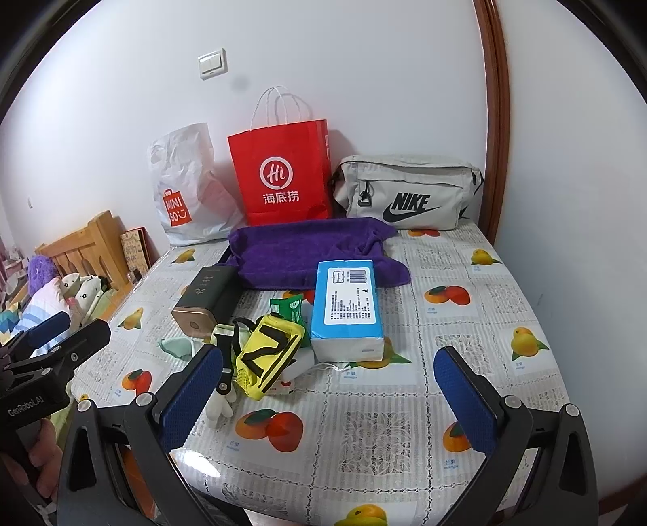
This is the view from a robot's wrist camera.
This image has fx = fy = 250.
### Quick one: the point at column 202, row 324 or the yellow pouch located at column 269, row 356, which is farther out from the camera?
the point at column 202, row 324

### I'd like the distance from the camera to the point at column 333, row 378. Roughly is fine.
~12 inches

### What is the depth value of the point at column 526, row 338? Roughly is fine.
~12 inches

